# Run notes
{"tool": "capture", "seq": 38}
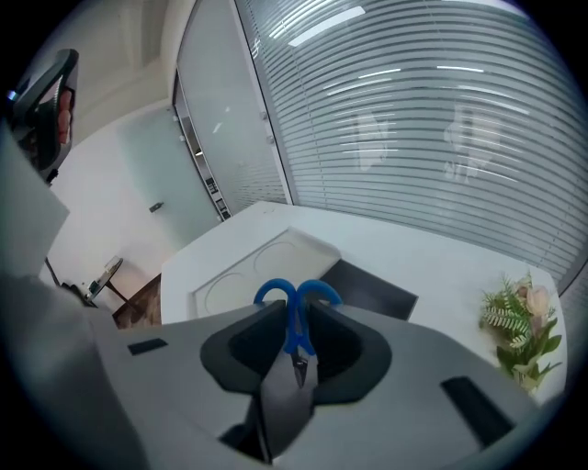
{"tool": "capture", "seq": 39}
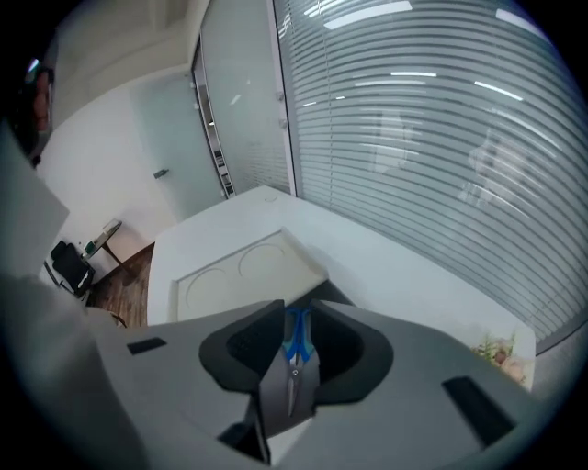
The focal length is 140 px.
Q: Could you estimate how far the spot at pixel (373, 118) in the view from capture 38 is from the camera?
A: 0.252m
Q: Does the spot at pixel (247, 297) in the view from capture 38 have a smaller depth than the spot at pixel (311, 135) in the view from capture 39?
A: yes
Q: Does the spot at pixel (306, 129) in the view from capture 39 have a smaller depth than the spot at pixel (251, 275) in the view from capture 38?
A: no
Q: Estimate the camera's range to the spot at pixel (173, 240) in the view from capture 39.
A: 0.428m
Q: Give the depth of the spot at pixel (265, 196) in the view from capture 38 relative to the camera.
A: 0.762m
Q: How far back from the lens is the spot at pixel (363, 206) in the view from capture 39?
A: 0.387m
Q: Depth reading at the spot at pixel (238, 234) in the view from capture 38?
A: 0.496m
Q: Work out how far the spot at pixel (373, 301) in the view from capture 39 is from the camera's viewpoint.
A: 0.219m
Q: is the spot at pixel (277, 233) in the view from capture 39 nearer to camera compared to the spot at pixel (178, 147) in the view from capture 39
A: yes
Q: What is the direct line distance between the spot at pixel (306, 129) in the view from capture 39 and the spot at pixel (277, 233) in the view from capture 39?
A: 0.374m
